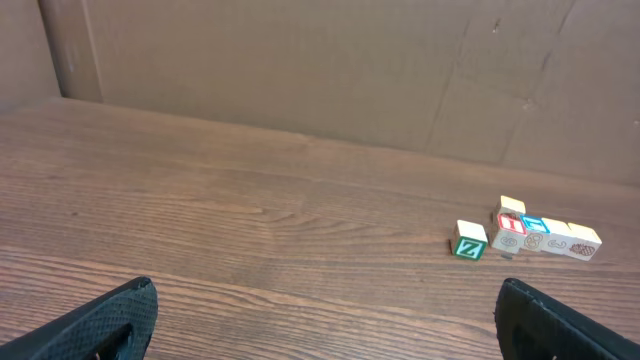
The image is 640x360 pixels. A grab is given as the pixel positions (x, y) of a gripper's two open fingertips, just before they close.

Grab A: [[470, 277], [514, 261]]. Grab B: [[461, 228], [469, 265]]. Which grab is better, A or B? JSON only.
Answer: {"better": "B", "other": "misses"}

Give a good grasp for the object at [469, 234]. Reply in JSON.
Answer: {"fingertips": [[441, 239], [487, 251]]}

